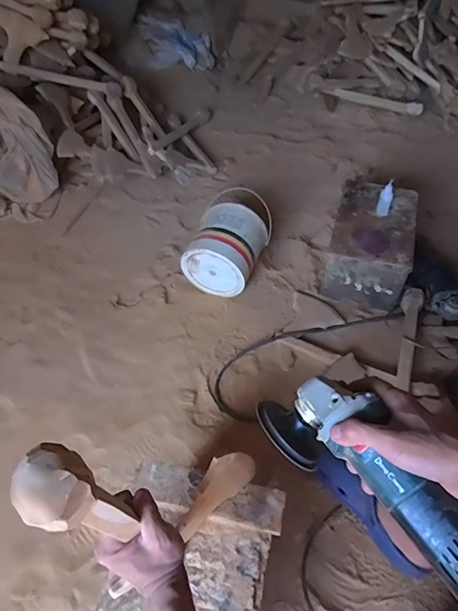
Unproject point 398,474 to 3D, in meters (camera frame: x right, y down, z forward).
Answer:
(0.164, 0.164, 0.400)

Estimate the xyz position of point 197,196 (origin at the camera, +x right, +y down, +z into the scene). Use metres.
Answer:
(-0.106, -0.368, 1.393)

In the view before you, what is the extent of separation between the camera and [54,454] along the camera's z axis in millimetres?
298

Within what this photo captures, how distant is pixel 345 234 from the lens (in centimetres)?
103.2

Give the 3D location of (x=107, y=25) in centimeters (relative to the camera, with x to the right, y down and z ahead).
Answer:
(-45.7, -104.9, 154.7)

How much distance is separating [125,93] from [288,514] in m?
1.414

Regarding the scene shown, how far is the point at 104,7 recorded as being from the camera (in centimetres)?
150.7

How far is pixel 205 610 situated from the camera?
1.784 feet

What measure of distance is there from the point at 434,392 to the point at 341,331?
0.847ft

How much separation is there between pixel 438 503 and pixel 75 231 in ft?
3.944

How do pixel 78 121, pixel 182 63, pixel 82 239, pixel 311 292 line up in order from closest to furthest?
pixel 311 292
pixel 82 239
pixel 78 121
pixel 182 63

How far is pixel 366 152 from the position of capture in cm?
152.9

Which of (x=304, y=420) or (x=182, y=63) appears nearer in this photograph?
(x=304, y=420)

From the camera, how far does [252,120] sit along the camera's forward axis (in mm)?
1653

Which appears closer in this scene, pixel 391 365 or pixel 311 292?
pixel 391 365

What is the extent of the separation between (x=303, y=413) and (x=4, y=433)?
714mm

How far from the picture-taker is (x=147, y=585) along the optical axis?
1.407 feet

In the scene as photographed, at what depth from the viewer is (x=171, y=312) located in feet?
3.575

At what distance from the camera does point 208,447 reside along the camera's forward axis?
863 mm

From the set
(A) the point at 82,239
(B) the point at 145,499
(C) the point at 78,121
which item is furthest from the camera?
(C) the point at 78,121

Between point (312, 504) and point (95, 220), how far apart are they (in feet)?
3.356

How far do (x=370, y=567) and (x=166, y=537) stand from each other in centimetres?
47.0

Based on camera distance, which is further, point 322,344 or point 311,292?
point 311,292
